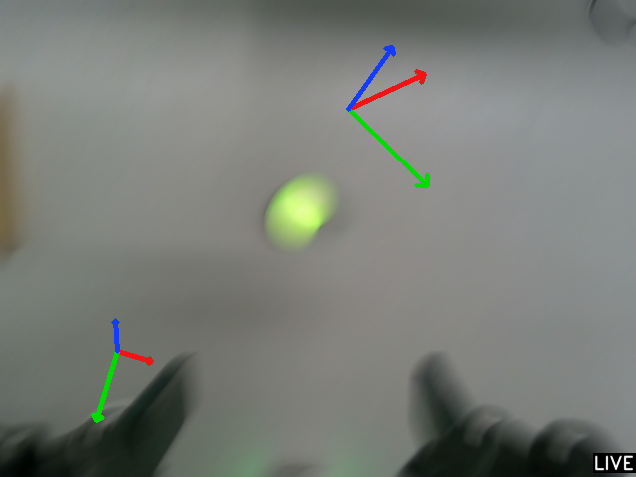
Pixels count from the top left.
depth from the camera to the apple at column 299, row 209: 51.3 cm
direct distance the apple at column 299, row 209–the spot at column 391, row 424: 41.3 cm
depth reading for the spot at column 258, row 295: 60.9 cm
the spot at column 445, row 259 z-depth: 59.4 cm
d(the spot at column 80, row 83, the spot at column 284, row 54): 29.5 cm
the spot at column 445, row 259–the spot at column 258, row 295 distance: 29.7 cm
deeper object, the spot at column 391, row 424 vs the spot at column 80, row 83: the spot at column 391, row 424
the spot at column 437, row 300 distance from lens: 60.7 cm
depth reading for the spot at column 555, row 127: 55.2 cm
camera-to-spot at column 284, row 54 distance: 53.4 cm
